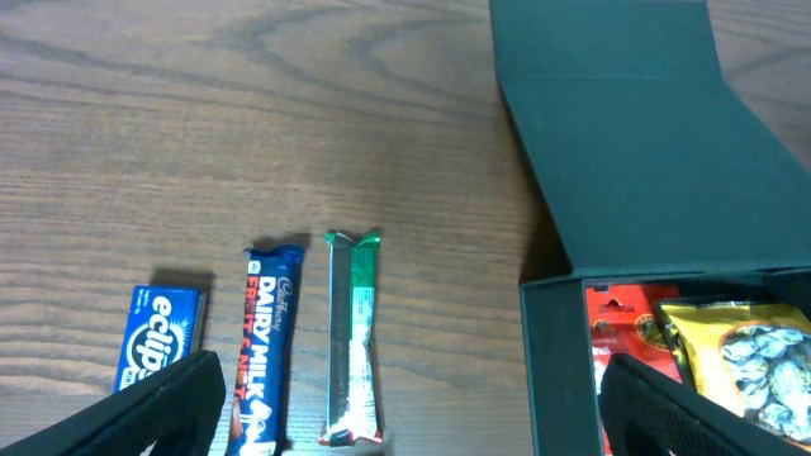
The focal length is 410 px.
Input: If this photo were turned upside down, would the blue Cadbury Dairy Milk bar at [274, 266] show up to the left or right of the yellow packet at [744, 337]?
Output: right
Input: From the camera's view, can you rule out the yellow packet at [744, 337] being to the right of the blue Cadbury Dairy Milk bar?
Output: no
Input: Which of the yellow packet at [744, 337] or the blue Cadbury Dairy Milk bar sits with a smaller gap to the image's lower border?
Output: the yellow packet
